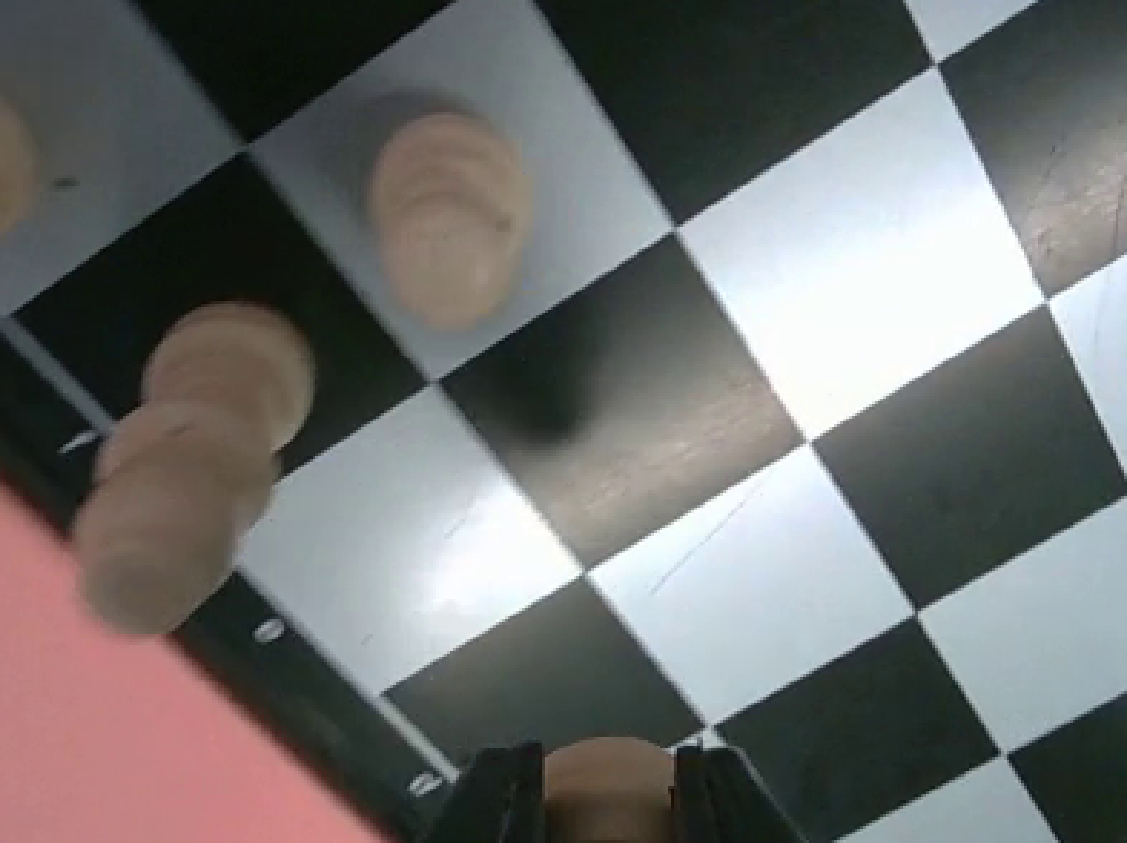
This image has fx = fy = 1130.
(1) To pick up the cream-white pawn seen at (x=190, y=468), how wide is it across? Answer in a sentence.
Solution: The real width of the cream-white pawn seen at (x=190, y=468) is roughly 1.4 centimetres.
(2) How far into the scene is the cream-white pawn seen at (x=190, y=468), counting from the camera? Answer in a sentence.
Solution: The depth of the cream-white pawn seen at (x=190, y=468) is 9.1 centimetres.
